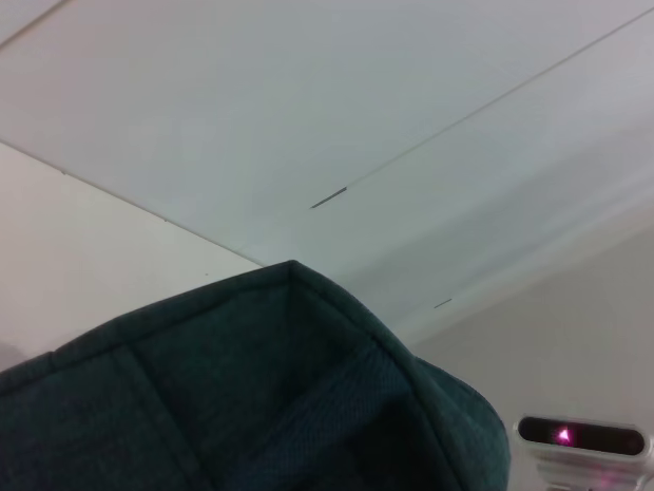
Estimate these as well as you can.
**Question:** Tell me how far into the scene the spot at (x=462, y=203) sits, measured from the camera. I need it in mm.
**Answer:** ~833 mm

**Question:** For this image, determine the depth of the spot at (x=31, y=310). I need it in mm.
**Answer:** ~356 mm

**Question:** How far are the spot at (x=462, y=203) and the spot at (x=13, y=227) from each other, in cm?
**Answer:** ~58.0 cm

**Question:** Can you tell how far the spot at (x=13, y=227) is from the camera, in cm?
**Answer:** ~37.9 cm

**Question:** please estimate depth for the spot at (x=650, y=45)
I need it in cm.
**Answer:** ~64.5 cm

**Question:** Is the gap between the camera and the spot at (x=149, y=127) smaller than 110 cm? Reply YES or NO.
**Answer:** YES

